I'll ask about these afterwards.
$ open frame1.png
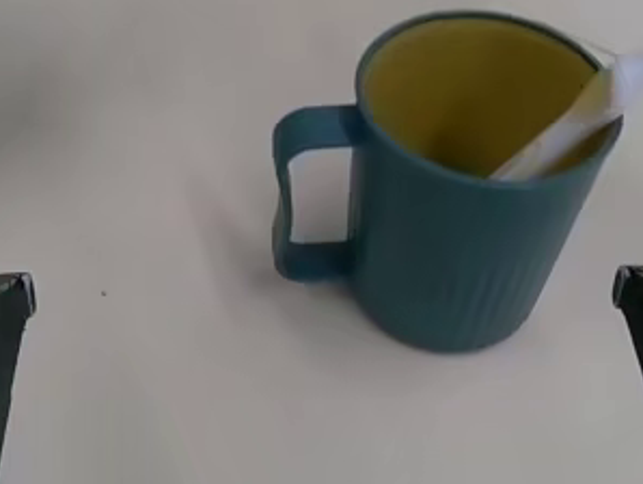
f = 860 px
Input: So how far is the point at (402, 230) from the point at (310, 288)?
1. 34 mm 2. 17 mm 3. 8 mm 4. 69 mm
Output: 4.
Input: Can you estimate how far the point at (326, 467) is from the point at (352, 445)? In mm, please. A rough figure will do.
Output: 11 mm
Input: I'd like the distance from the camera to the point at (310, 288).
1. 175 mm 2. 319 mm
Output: 2.
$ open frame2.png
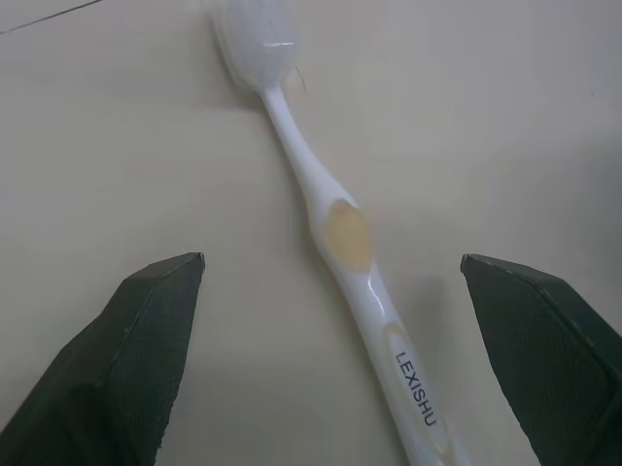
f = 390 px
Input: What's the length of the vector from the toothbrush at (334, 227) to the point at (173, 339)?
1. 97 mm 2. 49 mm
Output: 2.
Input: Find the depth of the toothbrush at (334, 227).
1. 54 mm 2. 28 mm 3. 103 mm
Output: 3.
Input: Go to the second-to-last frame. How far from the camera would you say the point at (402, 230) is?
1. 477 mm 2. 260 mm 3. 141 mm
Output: 2.
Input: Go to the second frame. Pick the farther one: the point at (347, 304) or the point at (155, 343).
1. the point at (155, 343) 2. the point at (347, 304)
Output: 2.
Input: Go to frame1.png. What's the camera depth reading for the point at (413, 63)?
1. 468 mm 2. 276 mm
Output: 2.
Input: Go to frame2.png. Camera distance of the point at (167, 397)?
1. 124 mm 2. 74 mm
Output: 2.
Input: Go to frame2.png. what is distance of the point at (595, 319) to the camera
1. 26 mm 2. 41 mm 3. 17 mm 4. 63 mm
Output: 4.
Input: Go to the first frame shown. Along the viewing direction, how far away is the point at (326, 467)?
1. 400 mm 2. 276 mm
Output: 2.
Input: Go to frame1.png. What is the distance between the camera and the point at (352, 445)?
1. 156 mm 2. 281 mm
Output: 2.
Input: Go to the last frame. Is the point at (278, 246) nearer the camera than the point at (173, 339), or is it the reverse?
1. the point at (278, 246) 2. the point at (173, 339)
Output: 2.
